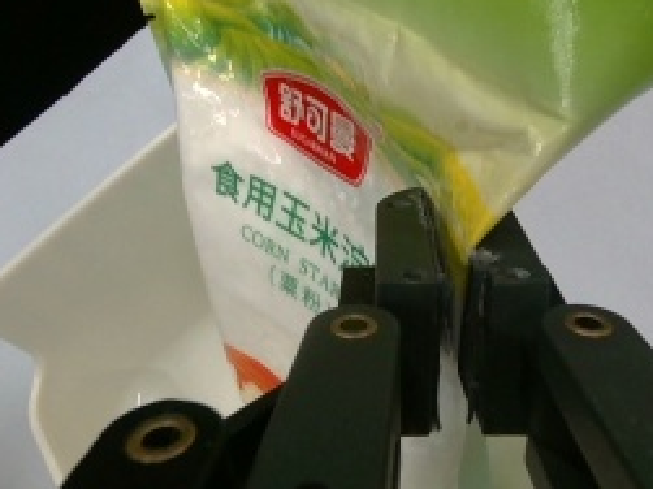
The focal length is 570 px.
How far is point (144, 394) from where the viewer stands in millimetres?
266

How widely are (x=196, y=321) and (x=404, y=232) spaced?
0.20 meters

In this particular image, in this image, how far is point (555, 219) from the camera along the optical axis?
0.24 metres

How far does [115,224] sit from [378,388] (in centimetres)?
18.1

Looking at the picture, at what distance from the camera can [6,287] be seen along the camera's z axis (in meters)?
0.21

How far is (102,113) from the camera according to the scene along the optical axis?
14.95 inches

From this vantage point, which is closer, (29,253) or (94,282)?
(29,253)

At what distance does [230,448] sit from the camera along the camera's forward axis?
6.1 centimetres

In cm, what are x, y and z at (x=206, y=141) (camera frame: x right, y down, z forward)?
(-3.2, -2.8, 15.9)

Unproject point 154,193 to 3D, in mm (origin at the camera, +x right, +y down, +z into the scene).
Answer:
(-63, -19, 222)

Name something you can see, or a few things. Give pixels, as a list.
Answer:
- bag [375,76]

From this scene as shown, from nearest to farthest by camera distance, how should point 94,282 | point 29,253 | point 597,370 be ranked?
1. point 597,370
2. point 29,253
3. point 94,282

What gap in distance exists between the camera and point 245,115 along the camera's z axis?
14.5 centimetres

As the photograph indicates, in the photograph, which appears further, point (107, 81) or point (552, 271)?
point (107, 81)

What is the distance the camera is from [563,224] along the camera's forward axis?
241 millimetres

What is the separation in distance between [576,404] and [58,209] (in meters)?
0.35

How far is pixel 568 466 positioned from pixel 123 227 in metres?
0.19

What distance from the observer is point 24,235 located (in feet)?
1.16
